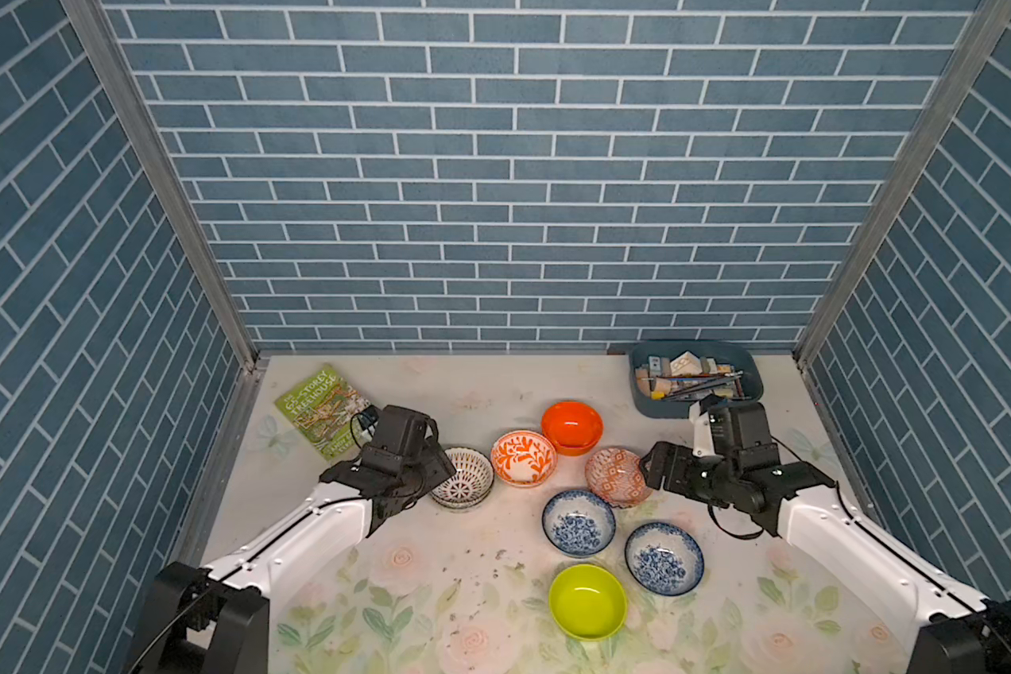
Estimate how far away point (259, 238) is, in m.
1.055
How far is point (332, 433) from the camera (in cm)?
106.5
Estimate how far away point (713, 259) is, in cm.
109.4
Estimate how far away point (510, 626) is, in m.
0.875
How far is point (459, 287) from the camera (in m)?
1.146
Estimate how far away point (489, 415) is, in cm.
113.2
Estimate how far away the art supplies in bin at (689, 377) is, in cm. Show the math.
Actual size ≈ 21.8 cm
Edges: (635, 377), (743, 377)
Size in pixels = 743 - 635 = 108 px
Focal length ≈ 590 px
Depth = focal length · actual size / size in pixels = 590 · 21.8 / 108 = 119.1 cm
